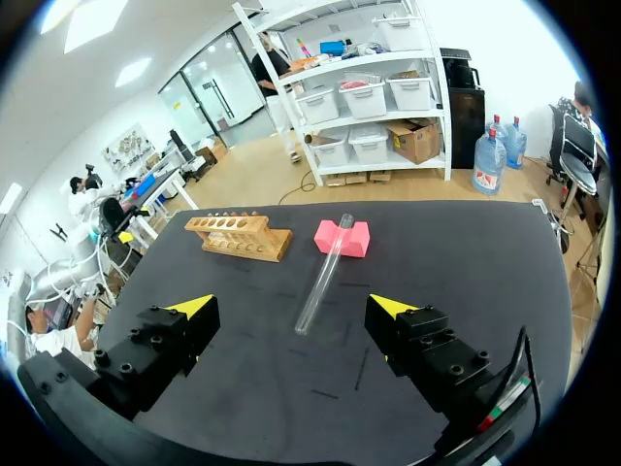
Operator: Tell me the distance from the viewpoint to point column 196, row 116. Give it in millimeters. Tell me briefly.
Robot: Point column 196, row 116 is at a depth of 3874 millimeters.
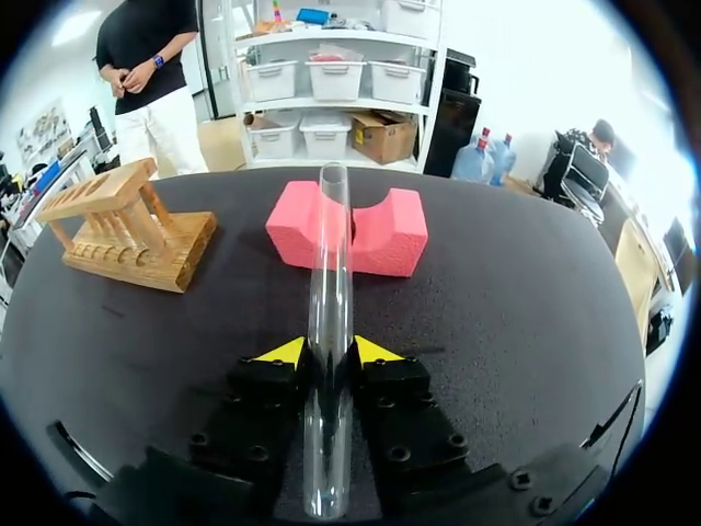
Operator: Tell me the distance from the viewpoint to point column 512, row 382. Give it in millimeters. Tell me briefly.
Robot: Point column 512, row 382 is at a depth of 96 millimeters.
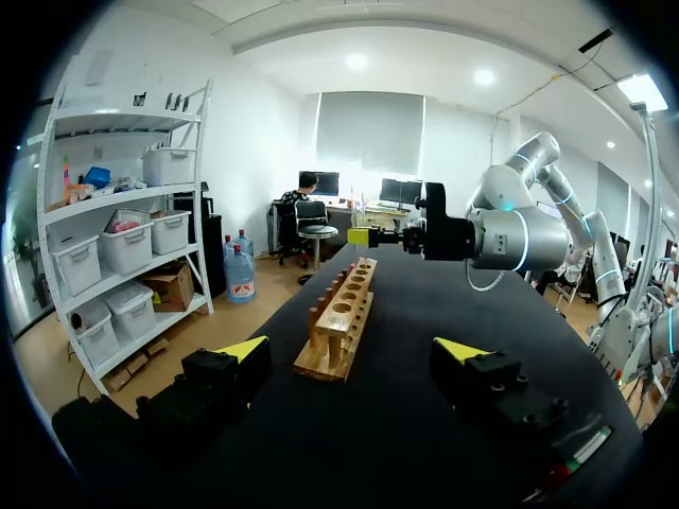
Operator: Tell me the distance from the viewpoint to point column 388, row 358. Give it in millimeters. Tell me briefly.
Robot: Point column 388, row 358 is at a depth of 291 millimeters.
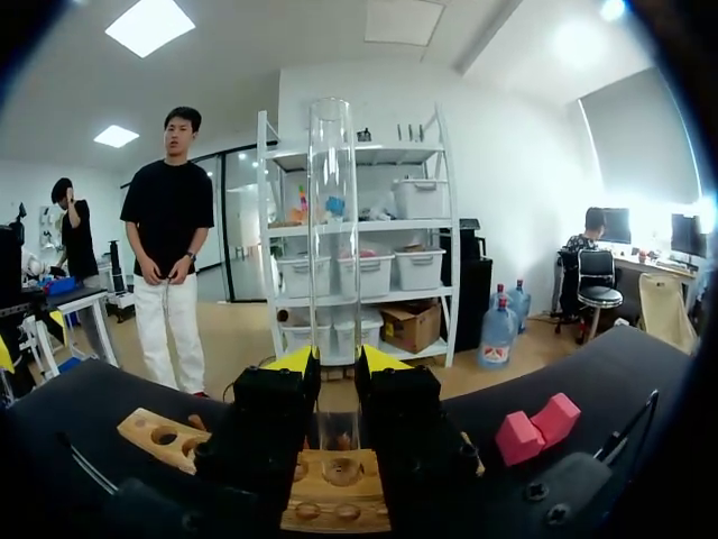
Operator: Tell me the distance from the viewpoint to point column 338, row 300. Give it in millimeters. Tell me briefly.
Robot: Point column 338, row 300 is at a depth of 95 millimeters.
